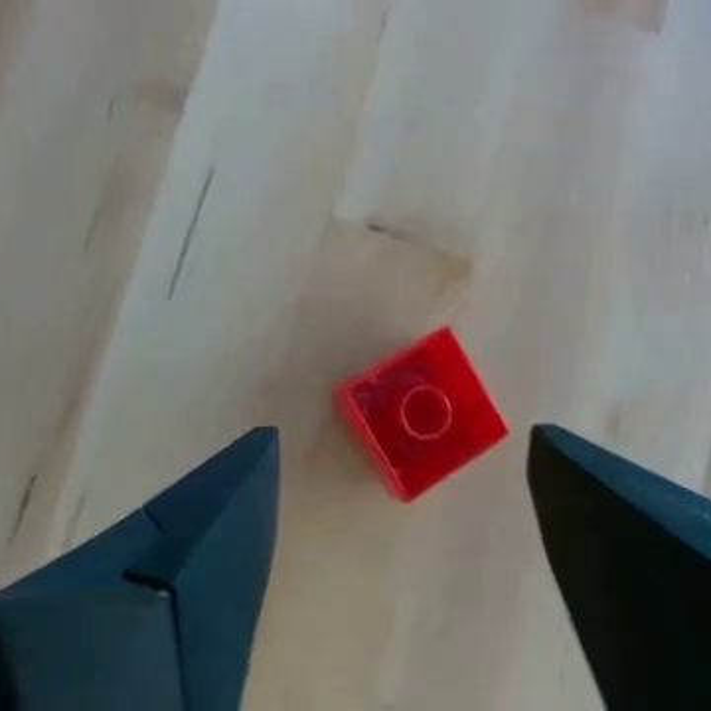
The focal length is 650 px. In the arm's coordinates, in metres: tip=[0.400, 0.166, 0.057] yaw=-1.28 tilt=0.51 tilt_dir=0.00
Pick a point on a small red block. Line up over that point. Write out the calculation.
Small red block: pixel (423, 413)
Where the gripper would land: (376, 454)
Gap right in the picture ~ 0.011 m
Gap up in the picture ~ 0.009 m
Picture right, in the arm's axes = (cos(yaw), sin(yaw)) = (cos(-1.28), sin(-1.28)) = (0.287, -0.958)
Picture up, in the arm's axes = (-sin(yaw), cos(yaw)) = (0.958, 0.287)
Move = gap right * picture right + gap up * picture up = 0.011 * (0.287, -0.958) + 0.009 * (0.958, 0.287) = (0.012, -0.008) m
Target = tip + move = (0.400, 0.166) + (0.012, -0.008) = (0.412, 0.158) m
Distance to move = sqrt(0.012**2 + (-0.008)**2) = 0.014 m
Already lined up (within 0.02 m)? 0.014 < 0.02, so yes
